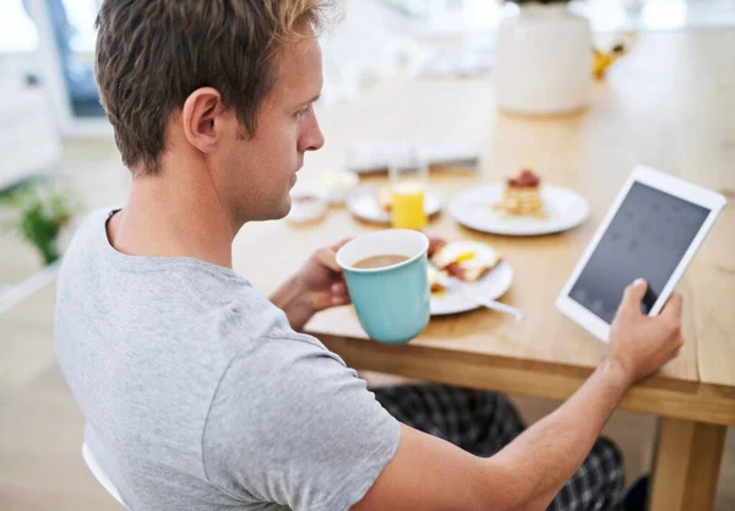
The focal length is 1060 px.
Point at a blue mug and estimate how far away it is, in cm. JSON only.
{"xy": [388, 284], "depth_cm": 112.3}
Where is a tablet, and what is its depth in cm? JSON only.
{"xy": [640, 248], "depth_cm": 117.9}
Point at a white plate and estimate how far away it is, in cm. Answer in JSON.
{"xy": [504, 224], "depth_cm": 143.7}
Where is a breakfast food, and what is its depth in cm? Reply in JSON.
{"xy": [464, 259], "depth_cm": 131.4}
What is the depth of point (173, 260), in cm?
99.4
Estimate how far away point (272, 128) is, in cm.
101.6
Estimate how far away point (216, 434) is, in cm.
92.1
